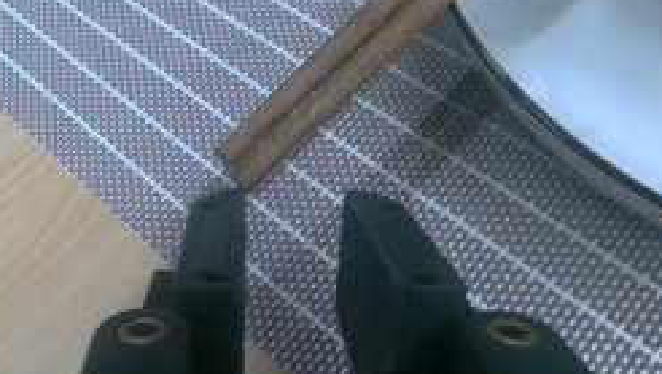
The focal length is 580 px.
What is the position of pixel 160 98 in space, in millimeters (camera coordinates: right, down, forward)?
(-47, -24, 156)

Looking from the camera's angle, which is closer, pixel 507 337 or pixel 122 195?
pixel 507 337

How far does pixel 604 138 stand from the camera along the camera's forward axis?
132 mm

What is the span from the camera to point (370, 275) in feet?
0.290

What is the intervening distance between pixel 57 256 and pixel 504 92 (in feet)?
0.352

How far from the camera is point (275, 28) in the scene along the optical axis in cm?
16.5

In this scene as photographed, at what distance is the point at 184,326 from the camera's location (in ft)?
0.232

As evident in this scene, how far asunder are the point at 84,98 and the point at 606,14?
13.4 centimetres

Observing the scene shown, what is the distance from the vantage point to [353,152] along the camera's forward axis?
5.75 inches

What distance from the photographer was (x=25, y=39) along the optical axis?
169 millimetres

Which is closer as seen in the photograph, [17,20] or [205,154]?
[205,154]

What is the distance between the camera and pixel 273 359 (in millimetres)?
124

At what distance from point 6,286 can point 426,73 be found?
0.389 feet

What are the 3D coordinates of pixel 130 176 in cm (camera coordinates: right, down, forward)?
(-5.2, -0.3, 14.5)

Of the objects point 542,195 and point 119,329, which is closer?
point 119,329

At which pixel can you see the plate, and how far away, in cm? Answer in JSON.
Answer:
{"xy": [612, 87], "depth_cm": 14.3}

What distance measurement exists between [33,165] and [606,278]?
5.53 inches

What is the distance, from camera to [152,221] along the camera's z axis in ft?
0.457
